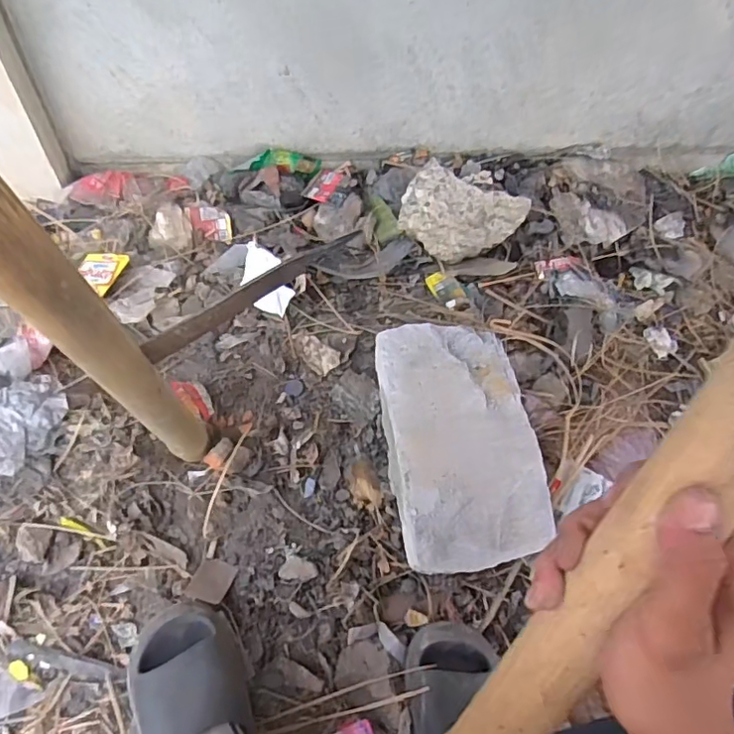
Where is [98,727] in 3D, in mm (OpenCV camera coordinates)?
(-310, 416, 647)

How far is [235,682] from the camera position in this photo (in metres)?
0.65

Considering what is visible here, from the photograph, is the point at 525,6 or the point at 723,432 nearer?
the point at 723,432

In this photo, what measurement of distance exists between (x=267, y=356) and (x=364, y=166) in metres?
0.47

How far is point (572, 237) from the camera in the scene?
42.19 inches

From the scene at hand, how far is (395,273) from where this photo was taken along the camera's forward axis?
3.496 feet

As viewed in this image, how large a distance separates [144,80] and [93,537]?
2.449ft

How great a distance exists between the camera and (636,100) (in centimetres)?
108.2

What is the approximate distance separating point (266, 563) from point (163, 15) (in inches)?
33.16

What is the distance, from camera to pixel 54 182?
3.283ft

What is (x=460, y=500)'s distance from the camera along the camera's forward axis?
0.72m

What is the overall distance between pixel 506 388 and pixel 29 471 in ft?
2.25

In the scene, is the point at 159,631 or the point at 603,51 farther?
the point at 603,51

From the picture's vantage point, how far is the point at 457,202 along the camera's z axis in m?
1.02

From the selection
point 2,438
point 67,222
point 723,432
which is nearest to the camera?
point 723,432

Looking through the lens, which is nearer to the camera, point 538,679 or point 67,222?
point 538,679

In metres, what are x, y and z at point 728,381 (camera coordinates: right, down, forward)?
(0.135, 0.005, 0.209)

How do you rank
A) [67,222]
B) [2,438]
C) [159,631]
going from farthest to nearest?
[67,222] → [2,438] → [159,631]

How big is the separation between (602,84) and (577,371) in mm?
560

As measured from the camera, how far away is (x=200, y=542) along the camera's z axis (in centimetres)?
76.1

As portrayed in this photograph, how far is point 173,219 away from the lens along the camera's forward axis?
3.411ft

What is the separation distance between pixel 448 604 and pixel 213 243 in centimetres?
73.3

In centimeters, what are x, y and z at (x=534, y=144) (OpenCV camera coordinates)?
(33.9, -45.2, 113.6)
